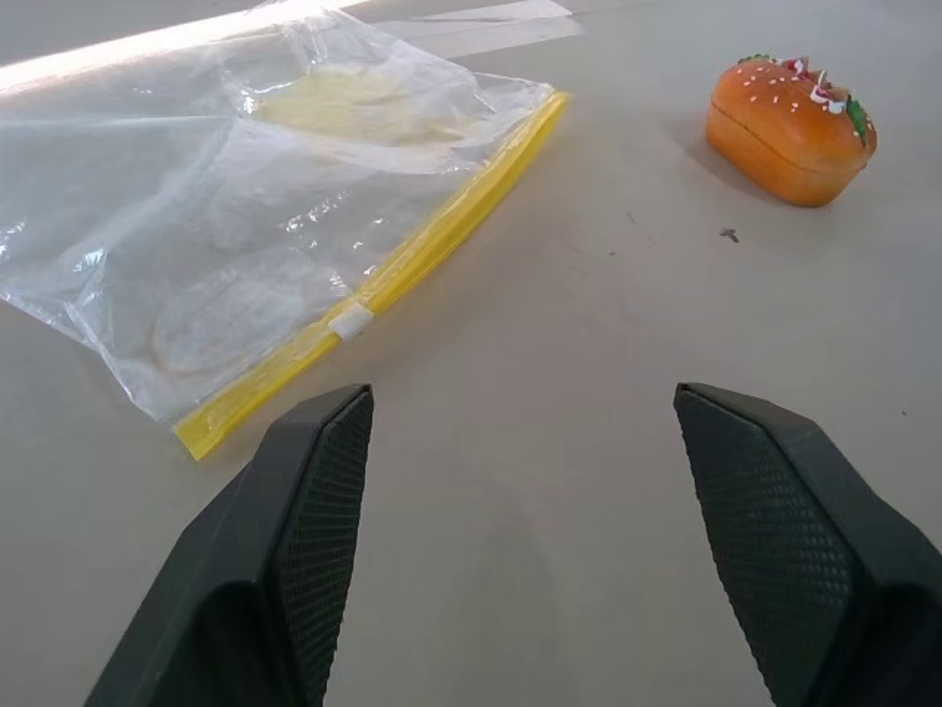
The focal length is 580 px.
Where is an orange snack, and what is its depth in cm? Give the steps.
Position in the image: (783, 124)
Opposite edges: (726, 73), (851, 180)
Size in the image = √((851 − 726)² + (180 − 73)²) = 165 px
Real size ≈ 7.0 cm
Depth = focal length × real size / size in the image = 580 × 7.0 / 165 = 24.6 cm
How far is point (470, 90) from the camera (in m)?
0.261
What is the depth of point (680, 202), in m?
0.227
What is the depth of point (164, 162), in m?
0.215
